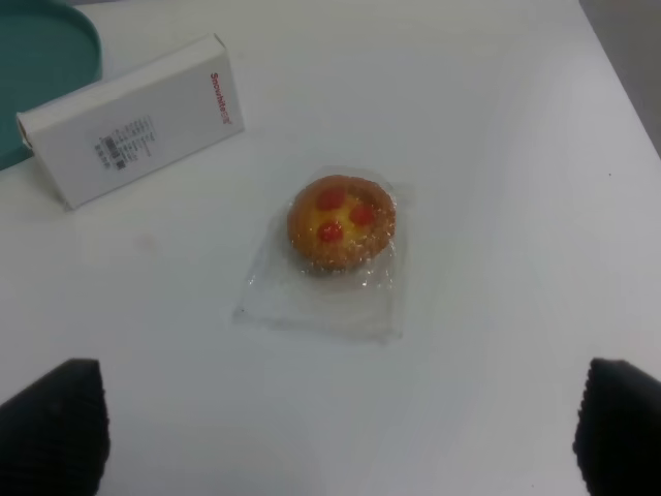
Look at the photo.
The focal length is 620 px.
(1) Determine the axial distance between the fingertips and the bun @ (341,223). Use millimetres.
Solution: 292
